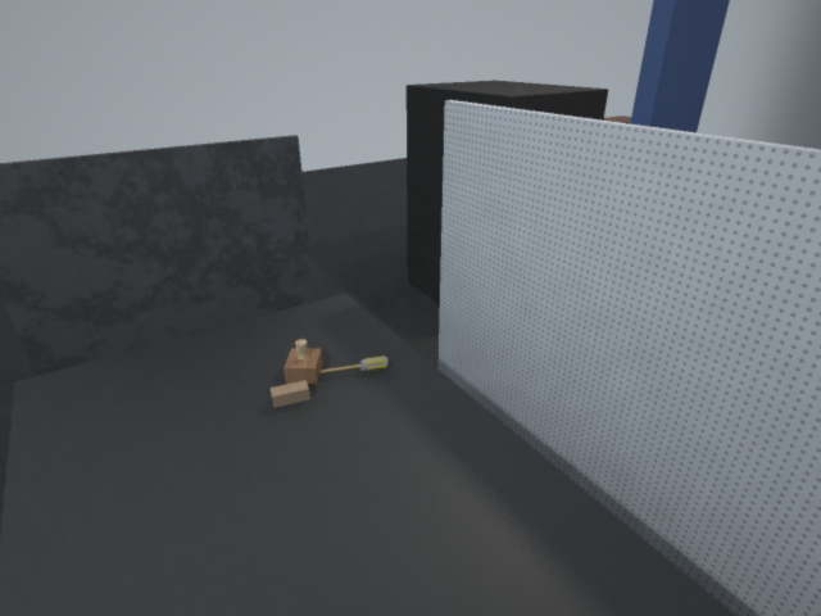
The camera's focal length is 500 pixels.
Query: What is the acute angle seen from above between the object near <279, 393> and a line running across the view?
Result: About 21°.
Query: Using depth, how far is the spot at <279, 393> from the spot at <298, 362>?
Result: About 0.080 m.
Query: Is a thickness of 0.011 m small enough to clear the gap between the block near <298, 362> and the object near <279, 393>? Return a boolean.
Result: True
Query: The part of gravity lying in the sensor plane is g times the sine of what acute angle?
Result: About 62°.
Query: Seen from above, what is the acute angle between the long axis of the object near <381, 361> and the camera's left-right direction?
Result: About 15°.
